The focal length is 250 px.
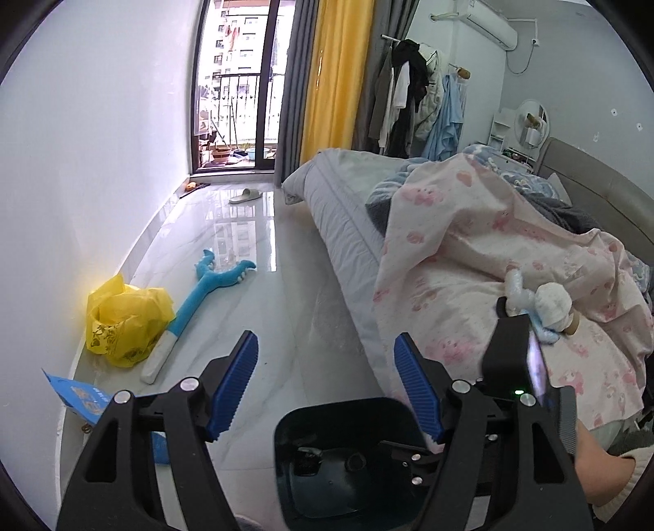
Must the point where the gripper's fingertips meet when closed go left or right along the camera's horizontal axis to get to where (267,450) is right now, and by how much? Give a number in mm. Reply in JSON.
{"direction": "left", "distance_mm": 141}

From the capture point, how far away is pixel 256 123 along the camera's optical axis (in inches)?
71.15

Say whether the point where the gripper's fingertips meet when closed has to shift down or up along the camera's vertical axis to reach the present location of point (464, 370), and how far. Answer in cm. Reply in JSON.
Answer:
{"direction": "down", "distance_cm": 9.8}

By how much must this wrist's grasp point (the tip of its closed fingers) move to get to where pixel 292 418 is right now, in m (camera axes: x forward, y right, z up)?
(0.203, -0.051, -0.190)

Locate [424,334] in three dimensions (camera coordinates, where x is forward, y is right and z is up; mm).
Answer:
(361, 153, -99)

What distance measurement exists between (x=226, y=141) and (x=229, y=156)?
0.43 metres

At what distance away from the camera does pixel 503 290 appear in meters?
0.34

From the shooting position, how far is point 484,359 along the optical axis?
4.52 inches

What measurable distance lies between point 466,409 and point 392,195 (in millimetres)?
417

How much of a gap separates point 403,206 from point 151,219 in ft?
4.26

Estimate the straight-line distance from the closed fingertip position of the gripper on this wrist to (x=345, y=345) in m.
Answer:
0.68

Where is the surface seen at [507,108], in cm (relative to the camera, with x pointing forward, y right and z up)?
(173.9, 195.4, 174.5)

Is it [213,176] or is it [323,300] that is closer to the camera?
[323,300]

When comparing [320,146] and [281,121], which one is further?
[320,146]

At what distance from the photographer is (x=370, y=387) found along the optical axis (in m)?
0.66

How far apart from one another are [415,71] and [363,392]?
1964mm

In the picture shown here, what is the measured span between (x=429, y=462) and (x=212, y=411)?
6.36 inches

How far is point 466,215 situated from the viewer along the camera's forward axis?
350 millimetres

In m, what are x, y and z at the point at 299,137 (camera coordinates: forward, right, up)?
(1.660, -0.188, 0.980)

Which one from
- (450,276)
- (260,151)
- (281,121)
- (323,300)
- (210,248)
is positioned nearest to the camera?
(450,276)

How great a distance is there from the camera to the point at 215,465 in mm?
425

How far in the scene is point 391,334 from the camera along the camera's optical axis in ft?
1.41

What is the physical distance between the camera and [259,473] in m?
0.43

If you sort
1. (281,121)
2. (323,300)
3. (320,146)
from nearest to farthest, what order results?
(323,300) < (281,121) < (320,146)

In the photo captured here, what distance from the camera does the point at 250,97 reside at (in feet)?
7.46

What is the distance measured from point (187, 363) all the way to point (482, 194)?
2.765ft

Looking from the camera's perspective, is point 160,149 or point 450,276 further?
point 160,149
